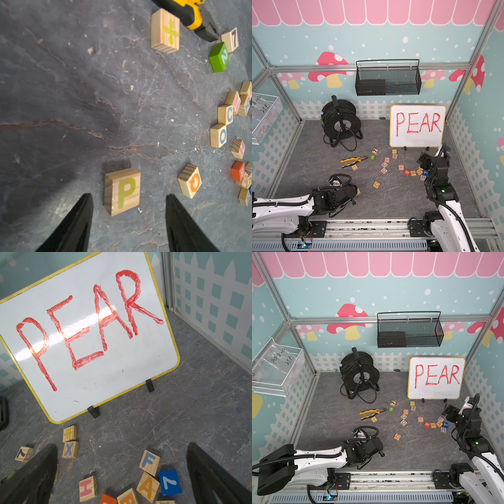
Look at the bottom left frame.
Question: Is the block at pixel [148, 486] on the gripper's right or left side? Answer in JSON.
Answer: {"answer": "right"}

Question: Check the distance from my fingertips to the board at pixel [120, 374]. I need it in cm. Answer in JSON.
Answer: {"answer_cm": 25.2}

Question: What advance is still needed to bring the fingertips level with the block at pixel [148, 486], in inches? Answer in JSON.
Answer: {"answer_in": 2.8}

